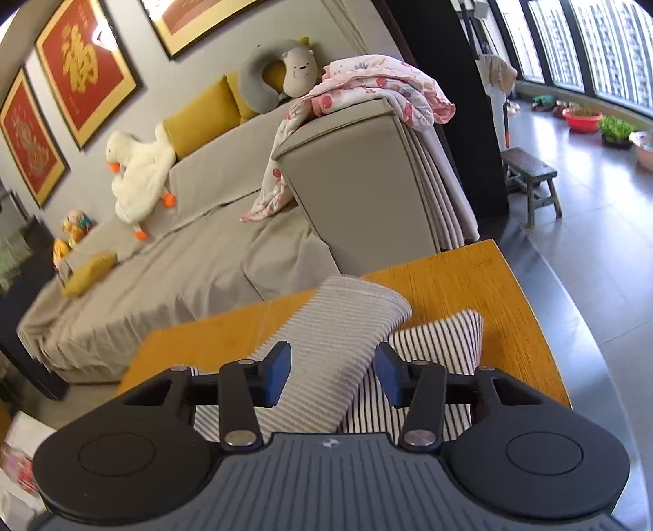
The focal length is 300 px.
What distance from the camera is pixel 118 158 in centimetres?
125.0

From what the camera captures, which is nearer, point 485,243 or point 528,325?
point 528,325

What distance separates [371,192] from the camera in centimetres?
53.1

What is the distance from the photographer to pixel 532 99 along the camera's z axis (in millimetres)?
2093

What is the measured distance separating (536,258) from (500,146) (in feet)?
1.771

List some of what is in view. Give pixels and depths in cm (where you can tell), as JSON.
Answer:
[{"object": "folded-over sleeve", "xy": [338, 323]}, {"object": "grey sofa", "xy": [351, 196], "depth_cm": 54.1}, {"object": "pink blanket", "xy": [379, 90], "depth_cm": 52.4}, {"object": "garment", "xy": [440, 347], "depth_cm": 16.6}, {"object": "small wooden stool", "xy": [530, 172], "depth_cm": 87.5}]

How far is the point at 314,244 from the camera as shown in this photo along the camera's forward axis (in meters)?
0.601

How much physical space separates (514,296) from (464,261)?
0.069 meters

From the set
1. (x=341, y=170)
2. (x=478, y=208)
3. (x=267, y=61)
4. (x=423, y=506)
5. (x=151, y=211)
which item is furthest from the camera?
(x=151, y=211)

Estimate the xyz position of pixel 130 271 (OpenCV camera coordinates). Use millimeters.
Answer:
(-867, -27, 1118)

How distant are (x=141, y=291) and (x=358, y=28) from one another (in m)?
1.058

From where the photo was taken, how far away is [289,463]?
50mm

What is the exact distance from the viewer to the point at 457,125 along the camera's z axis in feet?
2.849

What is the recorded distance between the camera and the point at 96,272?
1305 mm

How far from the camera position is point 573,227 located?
2.887ft

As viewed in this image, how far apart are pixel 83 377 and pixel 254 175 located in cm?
153.5

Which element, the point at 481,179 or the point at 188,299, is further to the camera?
the point at 481,179

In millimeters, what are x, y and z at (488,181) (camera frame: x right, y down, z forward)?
(593, -361, 998)
